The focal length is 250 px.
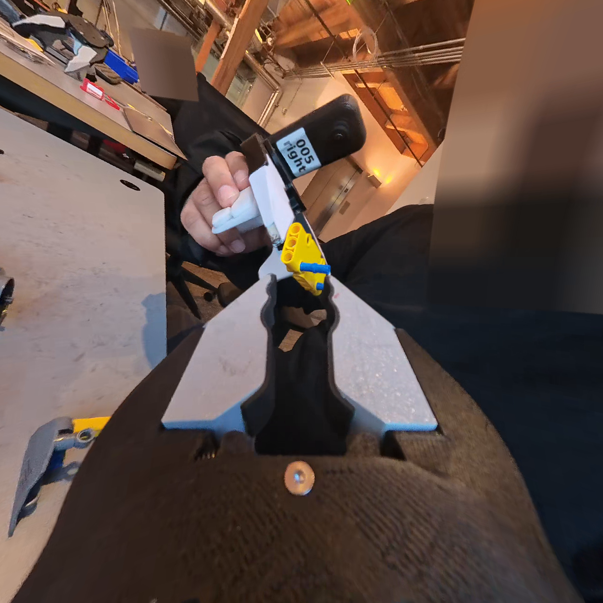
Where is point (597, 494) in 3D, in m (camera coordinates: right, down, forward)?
(0.193, 0.126, 0.165)

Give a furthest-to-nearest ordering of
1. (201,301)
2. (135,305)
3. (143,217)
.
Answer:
(201,301) > (143,217) > (135,305)

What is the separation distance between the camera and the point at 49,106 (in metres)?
0.47

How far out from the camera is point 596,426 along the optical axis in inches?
6.88

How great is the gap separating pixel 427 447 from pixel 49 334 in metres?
0.25

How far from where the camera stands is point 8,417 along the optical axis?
0.449 feet

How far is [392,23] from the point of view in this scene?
3.27 m

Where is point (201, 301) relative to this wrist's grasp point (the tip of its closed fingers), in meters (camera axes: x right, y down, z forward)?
(-0.616, 0.016, 1.407)

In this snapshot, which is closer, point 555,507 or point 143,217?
point 555,507

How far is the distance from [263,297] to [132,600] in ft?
0.28

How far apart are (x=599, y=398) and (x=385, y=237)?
26.4cm

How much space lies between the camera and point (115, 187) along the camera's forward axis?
454 millimetres

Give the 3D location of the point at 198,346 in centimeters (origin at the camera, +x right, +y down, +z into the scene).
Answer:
(-3.5, 1.5, 8.6)

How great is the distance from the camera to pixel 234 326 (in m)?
0.10

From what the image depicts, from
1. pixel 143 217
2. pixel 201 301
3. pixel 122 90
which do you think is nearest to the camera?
pixel 143 217

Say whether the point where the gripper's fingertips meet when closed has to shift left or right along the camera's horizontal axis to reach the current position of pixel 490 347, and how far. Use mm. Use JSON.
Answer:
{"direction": "right", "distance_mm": 170}

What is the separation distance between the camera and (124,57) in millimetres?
3717

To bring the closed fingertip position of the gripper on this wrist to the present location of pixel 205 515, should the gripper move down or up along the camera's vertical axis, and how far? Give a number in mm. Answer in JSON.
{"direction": "down", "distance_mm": 53}

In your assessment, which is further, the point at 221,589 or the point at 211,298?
the point at 211,298

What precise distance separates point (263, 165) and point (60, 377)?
0.632ft

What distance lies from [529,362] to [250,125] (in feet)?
4.82

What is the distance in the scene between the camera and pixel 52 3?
3192 mm

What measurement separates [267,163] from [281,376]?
241 mm

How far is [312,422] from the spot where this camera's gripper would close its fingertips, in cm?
17.8

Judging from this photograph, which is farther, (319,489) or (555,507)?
(555,507)

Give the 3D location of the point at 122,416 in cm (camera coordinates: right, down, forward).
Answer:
(-4.6, 2.9, 6.5)

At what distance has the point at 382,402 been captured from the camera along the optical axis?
68mm
